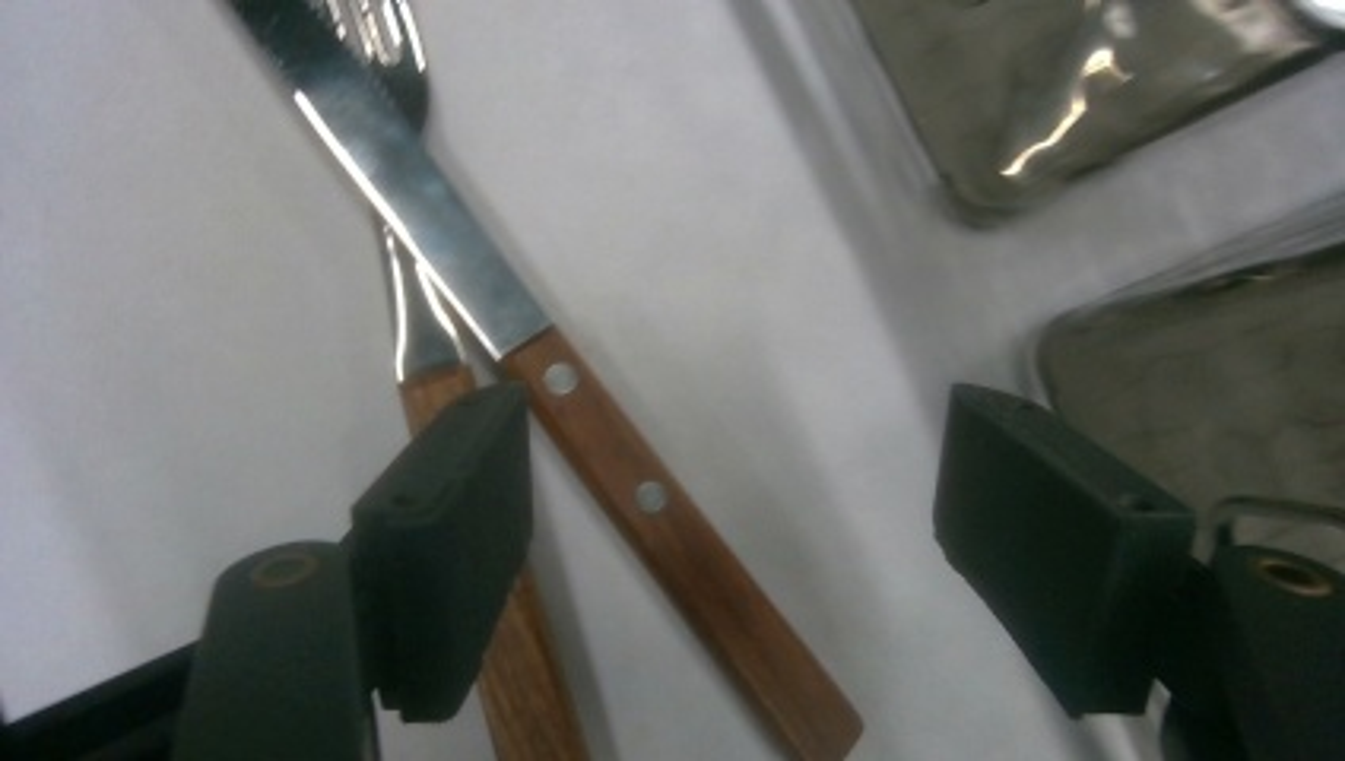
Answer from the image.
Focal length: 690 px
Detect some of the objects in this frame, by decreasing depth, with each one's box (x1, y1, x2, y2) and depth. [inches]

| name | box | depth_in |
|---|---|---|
| wooden handle knife | [228, 0, 863, 758] | 5.3 |
| clear plastic container | [853, 0, 1329, 222] | 4.5 |
| clear plastic container | [1034, 197, 1345, 568] | 4.0 |

